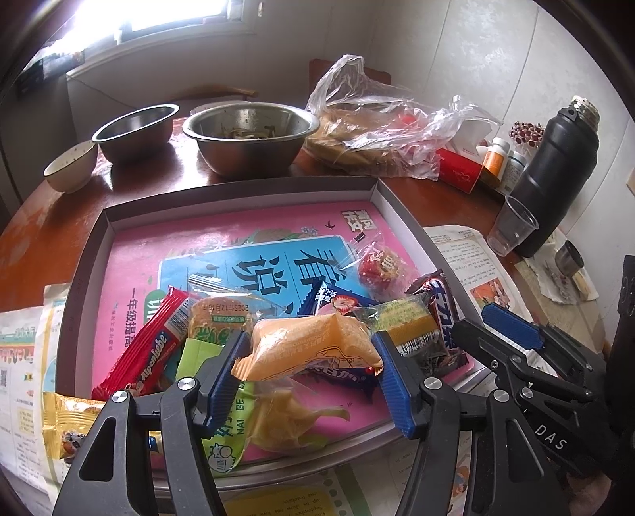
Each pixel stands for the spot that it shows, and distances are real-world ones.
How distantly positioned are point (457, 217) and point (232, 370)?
35.8cm

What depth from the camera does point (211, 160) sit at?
250 millimetres

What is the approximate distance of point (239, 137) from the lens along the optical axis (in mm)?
306

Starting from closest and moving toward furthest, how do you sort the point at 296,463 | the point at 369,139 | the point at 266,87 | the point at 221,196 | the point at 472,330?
1. the point at 296,463
2. the point at 472,330
3. the point at 221,196
4. the point at 369,139
5. the point at 266,87

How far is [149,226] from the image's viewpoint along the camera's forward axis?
0.654 feet

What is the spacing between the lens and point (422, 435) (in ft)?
0.199

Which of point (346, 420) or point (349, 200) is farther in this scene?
point (349, 200)

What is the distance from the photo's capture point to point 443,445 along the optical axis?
0.047 m

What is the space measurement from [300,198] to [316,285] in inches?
4.67

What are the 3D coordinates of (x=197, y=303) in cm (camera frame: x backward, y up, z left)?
(-13.2, -1.8, 6.7)

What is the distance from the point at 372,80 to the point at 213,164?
0.242m

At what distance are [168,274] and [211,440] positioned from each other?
0.135m

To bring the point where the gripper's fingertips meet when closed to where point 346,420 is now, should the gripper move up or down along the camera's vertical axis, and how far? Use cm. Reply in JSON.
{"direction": "down", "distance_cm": 5.8}

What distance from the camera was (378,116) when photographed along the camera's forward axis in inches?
10.17

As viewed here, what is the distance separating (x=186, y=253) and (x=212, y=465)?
6.46 inches

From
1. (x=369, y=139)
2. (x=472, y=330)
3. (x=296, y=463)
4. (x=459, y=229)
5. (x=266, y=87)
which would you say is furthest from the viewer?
(x=266, y=87)

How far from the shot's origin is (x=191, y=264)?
18.4 cm

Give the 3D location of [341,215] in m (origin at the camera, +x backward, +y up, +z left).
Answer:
(-0.249, 0.058, -0.030)

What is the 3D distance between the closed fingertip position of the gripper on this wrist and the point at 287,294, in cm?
5.8

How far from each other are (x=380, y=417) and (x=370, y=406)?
1.0 centimetres

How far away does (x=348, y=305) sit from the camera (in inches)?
6.09

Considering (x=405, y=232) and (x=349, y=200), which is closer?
(x=405, y=232)

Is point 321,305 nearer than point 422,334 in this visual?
No

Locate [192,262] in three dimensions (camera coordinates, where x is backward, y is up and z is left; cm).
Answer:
(-18.6, 0.7, 9.9)

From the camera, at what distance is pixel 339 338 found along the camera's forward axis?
10.1cm

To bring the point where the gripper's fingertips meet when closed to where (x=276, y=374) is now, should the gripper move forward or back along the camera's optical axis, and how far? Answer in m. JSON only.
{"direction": "back", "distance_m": 0.039}

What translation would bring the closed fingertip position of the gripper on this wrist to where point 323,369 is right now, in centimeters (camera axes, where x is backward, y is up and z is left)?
(-1.1, -2.5, -0.7)
